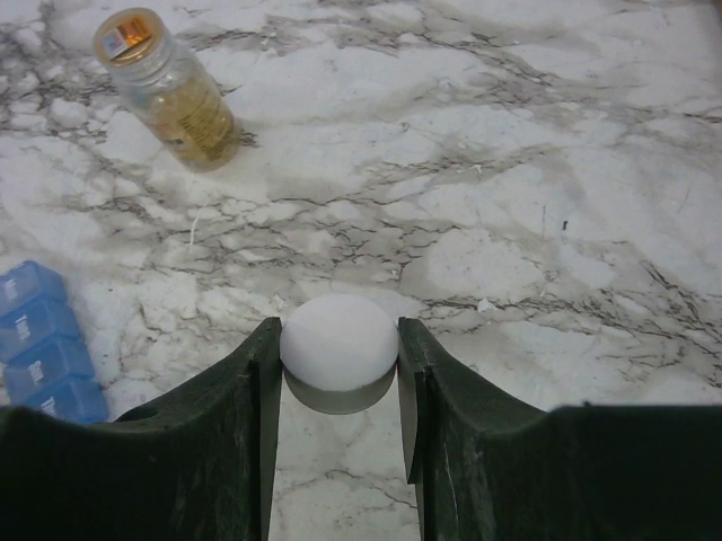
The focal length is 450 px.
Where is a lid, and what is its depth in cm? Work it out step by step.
Position in the image: (131, 33)
Edges: (96, 52), (160, 21)
Size in pixels = sqrt((160 - 96)^2 + (52 - 21)^2) = 71 px
Physical size ≈ 3.7 cm
Depth = focal length * physical size / size in pixels = 450 * 3.7 / 71 = 23.5 cm
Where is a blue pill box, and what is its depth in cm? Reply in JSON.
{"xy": [59, 357], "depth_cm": 25.3}
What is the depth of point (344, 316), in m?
0.146
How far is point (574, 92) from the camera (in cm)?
29.3
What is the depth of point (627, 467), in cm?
3.2
